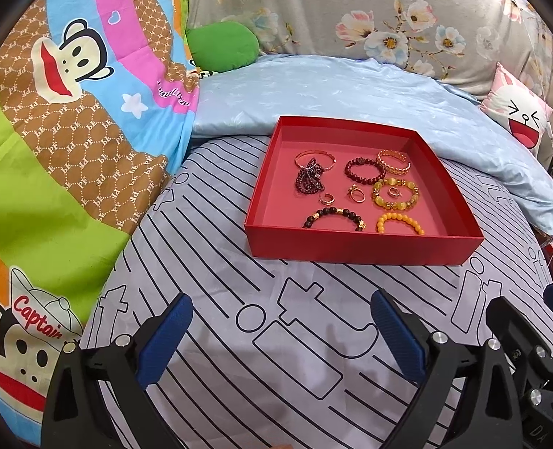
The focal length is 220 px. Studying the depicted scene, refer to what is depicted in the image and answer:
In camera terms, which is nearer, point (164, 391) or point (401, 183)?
point (164, 391)

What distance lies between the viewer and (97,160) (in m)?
0.248

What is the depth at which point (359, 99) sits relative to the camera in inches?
17.16

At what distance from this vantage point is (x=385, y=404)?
0.117 m

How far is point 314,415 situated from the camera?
11.9cm

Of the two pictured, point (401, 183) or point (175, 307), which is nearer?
point (175, 307)

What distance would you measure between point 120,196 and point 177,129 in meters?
0.166

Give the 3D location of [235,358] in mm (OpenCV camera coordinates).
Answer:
(-33, 107, 154)

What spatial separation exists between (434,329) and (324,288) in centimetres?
11.6

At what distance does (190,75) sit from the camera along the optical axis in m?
0.521

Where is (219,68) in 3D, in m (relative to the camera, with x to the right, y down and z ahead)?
(-0.228, -0.624, 0.712)

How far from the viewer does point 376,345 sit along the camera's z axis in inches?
5.96

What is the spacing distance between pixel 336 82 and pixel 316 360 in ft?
2.143

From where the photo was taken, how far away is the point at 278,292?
192mm

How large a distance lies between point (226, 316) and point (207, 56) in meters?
0.907

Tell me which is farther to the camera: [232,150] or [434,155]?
[232,150]

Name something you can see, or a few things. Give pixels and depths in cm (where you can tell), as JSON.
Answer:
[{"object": "orange bead bracelet", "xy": [397, 223]}, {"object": "gold bangle", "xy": [393, 161]}, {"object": "dark red bead bracelet", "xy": [365, 169]}, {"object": "shallow red box", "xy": [356, 248], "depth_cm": 18.3}, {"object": "green cushion", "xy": [221, 46], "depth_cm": 67.0}, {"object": "folded light-blue quilt", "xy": [345, 94], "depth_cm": 45.6}]

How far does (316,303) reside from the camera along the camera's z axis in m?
0.182
